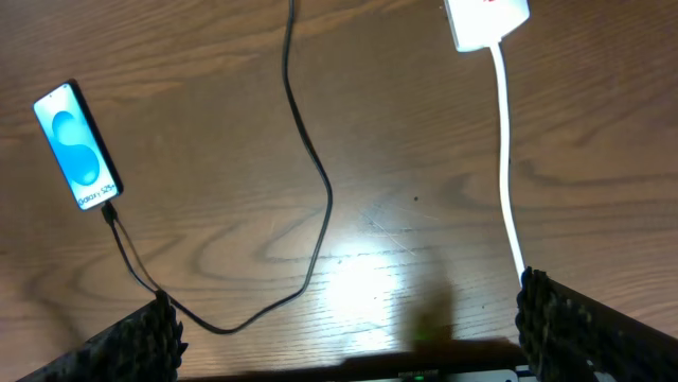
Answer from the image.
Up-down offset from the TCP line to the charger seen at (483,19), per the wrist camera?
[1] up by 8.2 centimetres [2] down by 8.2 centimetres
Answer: 1
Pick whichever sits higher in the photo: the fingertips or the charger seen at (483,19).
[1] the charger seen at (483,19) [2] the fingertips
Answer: 1
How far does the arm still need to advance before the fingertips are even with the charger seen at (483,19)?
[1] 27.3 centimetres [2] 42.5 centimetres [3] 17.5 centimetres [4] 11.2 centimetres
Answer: 1
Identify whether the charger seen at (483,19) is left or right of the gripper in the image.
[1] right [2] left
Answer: 1
